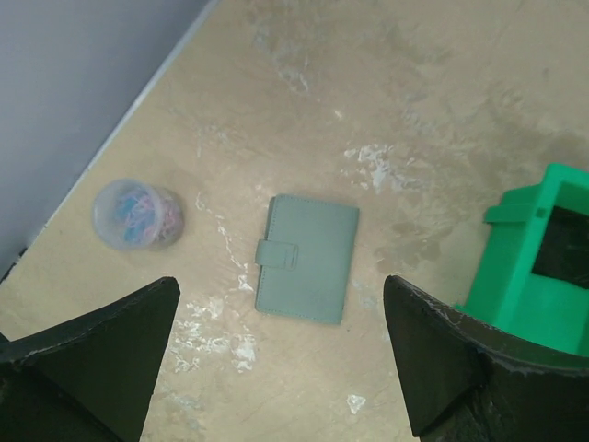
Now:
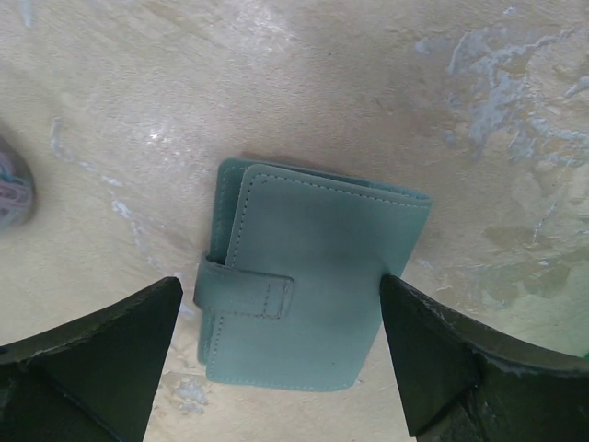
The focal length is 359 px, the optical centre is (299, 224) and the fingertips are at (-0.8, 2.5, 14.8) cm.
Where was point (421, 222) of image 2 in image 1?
[358, 218]
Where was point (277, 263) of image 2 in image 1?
[290, 238]
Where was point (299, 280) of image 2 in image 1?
[301, 247]
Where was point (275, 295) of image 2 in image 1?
[289, 254]
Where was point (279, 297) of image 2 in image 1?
[291, 256]
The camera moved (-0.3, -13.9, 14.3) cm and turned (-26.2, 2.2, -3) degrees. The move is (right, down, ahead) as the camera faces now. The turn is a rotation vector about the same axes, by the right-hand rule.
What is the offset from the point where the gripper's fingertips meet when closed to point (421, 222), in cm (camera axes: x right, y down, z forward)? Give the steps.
Match in image 1: (358, 218)
Lens distortion: small
Corrected for the turn = (358, 218) rotated by (26.2, -2.2, 3) degrees = (355, 44)
Parallax in y = 44 - 222 = -178 px
Pixels from centre = 44 - 224 = -180 px
Depth = (focal length * move down - pixels from centre * move ahead) / parallax = (359 * (-13.9) - (-180) * 14.3) / (-178) = (-4990.1 - (-2574)) / (-178) = -2416.1 / (-178) = 13.6 cm
Right of the camera = (x - centre x) * depth / focal length = (421 - 299) * 13.6 / 359 = 4.6 cm
Down from the camera = (y - centre y) * depth / focal length = (222 - 224) * 13.6 / 359 = -0.1 cm
Offset = (right, down, depth) - fingertips = (4.6, -0.1, 13.6) - (-0.8, 2.5, 14.8) = (5.4, -2.6, -1.2) cm
If I closed now, would that point be between the fingertips? no
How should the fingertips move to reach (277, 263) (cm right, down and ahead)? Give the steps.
Match in image 1: (290, 238)
Lens distortion: small
Corrected for the turn = (290, 238) rotated by (26.2, -2.2, 3) degrees = (278, 63)
Parallax in y = 63 - 263 = -200 px
Pixels from centre = 63 - 224 = -161 px
Depth = (focal length * move down - pixels from centre * move ahead) / parallax = (359 * (-13.9) - (-161) * 14.3) / (-200) = (-4990.1 - (-2302.3)) / (-200) = -2687.8 / (-200) = 13.4 cm
Right of the camera = (x - centre x) * depth / focal length = (277 - 299) * 13.4 / 359 = -0.8 cm
Down from the camera = (y - centre y) * depth / focal length = (263 - 224) * 13.4 / 359 = 1.5 cm
Offset = (right, down, depth) - fingertips = (-0.8, 1.5, 13.4) - (-0.8, 2.5, 14.8) = (0.0, -1.0, -1.4) cm
If I closed now, would that point be between the fingertips? maybe
